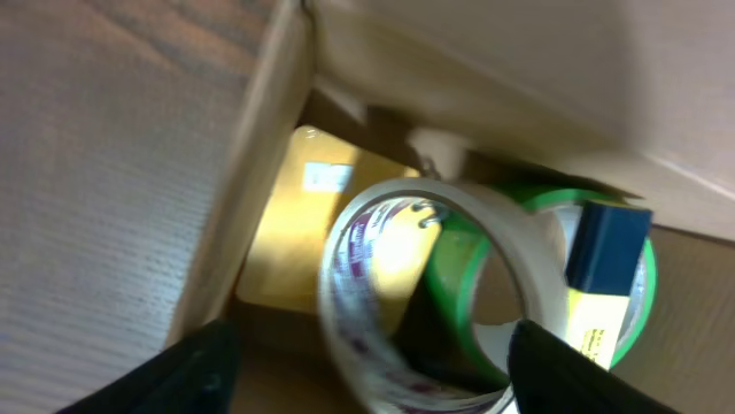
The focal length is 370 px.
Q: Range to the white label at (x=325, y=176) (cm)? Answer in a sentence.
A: It's about 17.6 cm away.
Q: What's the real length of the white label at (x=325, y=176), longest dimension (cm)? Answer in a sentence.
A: It measures roughly 2.1 cm.
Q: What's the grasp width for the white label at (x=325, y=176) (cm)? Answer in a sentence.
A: My estimate is 1.3 cm.
